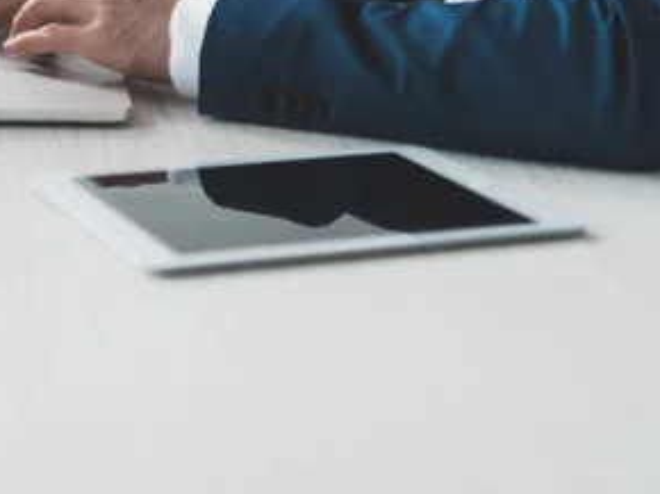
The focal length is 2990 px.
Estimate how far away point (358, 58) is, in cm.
178.0
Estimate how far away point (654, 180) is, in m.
1.720
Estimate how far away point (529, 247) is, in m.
1.590
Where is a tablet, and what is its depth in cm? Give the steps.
Position in the image: (299, 208)
Edges: (58, 208), (572, 221)
Span in pixels = sqrt((572 - 58)**2 + (221 - 208)**2) = 514 px
Real span ~ 27.8 cm
Depth = focal length * real span / span in pixels = 2990 * 27.8 / 514 = 161.7 cm
